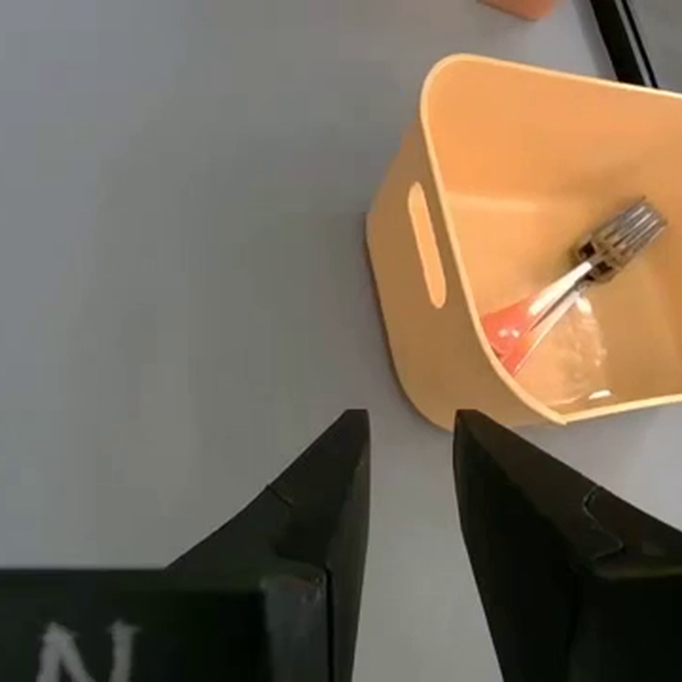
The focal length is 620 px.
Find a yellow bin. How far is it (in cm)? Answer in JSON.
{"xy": [616, 114], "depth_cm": 28.6}
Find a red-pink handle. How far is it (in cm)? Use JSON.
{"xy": [510, 328], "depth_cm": 27.5}
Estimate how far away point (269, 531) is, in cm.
6.5
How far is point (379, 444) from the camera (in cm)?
25.1
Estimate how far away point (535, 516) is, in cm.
7.3
